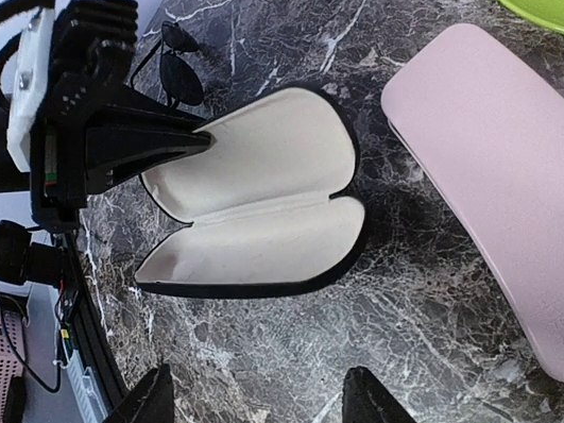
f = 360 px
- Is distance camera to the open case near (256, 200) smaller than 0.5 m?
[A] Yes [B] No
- [A] Yes
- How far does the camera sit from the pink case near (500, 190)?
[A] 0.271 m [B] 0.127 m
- [B] 0.127 m
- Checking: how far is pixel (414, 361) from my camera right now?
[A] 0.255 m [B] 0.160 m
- [B] 0.160 m
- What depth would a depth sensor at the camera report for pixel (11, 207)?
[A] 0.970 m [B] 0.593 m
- [B] 0.593 m
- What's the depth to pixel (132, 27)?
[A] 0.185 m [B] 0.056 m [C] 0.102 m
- [C] 0.102 m
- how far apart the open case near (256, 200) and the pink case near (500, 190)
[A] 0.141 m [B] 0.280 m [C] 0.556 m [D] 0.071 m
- [A] 0.141 m
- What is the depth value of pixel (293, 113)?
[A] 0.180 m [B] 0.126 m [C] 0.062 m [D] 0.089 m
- [A] 0.180 m
